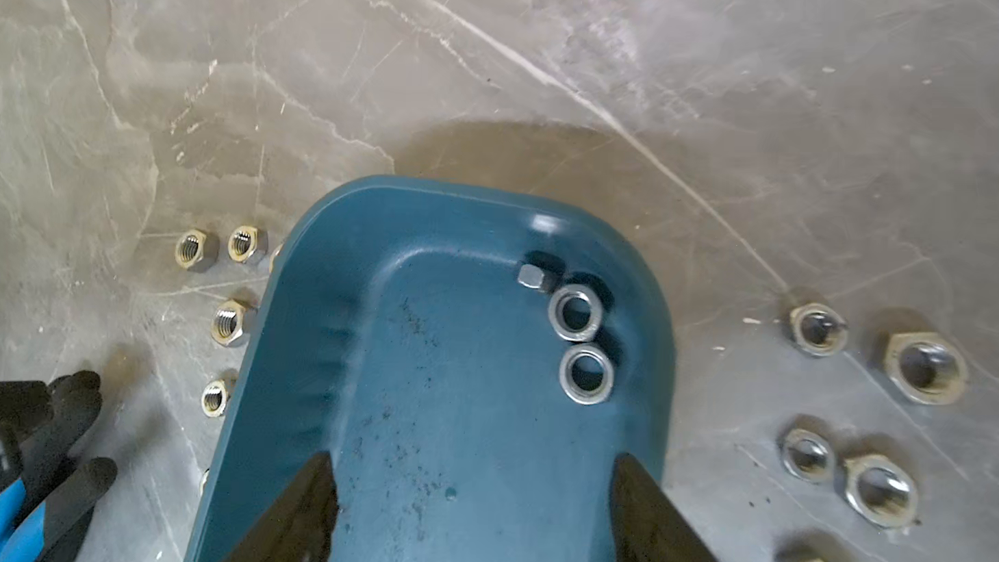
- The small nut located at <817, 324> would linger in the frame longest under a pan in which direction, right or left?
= right
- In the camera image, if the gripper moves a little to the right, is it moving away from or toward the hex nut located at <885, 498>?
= toward
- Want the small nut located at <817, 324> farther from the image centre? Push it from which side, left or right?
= left
